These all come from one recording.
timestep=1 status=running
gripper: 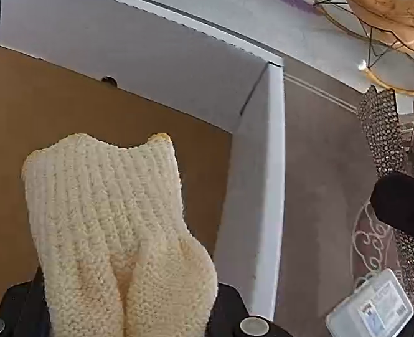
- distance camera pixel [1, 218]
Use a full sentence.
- The depth of pixel [1, 218] is 25.0 cm.
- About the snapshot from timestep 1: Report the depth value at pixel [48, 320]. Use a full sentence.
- Along the camera's viewing axis, pixel [48, 320] is 8.0 cm out.
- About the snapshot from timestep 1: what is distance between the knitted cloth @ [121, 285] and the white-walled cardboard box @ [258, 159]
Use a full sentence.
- Measured in 3D, the distance from the knitted cloth @ [121, 285] to the white-walled cardboard box @ [258, 159] is 19.8 cm.
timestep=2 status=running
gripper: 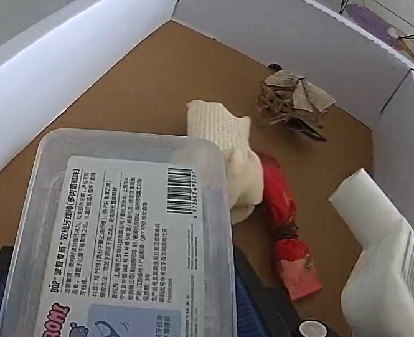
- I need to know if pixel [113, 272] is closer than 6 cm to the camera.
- No.
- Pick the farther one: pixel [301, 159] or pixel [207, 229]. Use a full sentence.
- In terms of distance to the camera, between pixel [301, 159] and pixel [207, 229] the larger belongs to pixel [301, 159].
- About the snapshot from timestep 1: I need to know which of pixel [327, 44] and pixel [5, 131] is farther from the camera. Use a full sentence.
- Between pixel [327, 44] and pixel [5, 131], the more distant from the lens is pixel [327, 44].
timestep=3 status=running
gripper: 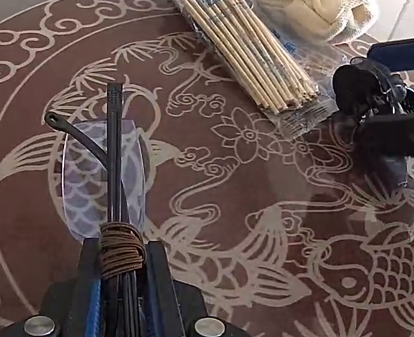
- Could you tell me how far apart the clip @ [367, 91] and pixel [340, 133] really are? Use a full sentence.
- The Euclidean distance from the clip @ [367, 91] to pixel [340, 133] measures 2.8 cm.
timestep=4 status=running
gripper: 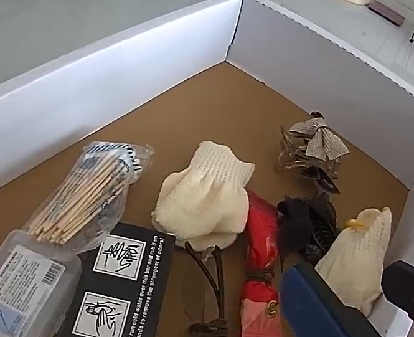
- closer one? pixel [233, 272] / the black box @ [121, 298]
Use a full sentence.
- From the camera's viewpoint, the closer of pixel [233, 272] and the black box @ [121, 298] is the black box @ [121, 298].
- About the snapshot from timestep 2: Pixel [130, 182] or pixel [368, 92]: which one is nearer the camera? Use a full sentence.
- From the camera's viewpoint, the closer of pixel [130, 182] and pixel [368, 92] is pixel [130, 182].
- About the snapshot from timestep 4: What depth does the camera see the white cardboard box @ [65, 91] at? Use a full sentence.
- The depth at the white cardboard box @ [65, 91] is 25.9 cm.
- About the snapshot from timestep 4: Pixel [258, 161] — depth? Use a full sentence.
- Pixel [258, 161] has a depth from the camera of 34.2 cm.
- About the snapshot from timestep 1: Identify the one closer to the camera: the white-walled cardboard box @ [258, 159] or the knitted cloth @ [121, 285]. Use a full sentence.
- Between the white-walled cardboard box @ [258, 159] and the knitted cloth @ [121, 285], the one that comes first in depth is the knitted cloth.
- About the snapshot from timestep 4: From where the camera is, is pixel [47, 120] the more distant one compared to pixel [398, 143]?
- No.
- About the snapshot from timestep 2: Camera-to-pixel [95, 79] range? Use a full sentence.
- Pixel [95, 79] has a depth from the camera of 30.9 cm.
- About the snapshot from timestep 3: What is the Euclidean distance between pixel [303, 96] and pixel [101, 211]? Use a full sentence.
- Measured in 3D, the distance from pixel [303, 96] to pixel [101, 211] is 12.1 cm.
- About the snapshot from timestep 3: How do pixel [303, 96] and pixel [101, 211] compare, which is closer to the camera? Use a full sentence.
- Of pixel [303, 96] and pixel [101, 211], the one in front from the camera's view is pixel [101, 211].
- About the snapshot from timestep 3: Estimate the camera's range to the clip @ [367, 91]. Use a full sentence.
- Along the camera's viewing axis, the clip @ [367, 91] is 18.3 cm out.
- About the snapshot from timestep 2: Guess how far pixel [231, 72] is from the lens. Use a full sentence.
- The depth of pixel [231, 72] is 37.7 cm.
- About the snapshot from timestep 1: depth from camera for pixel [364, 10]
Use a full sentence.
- Pixel [364, 10] sits 176.5 cm from the camera.
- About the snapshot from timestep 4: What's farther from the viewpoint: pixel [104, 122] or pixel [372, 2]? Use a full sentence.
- Between pixel [372, 2] and pixel [104, 122], the one that lies farther from the camera is pixel [372, 2].
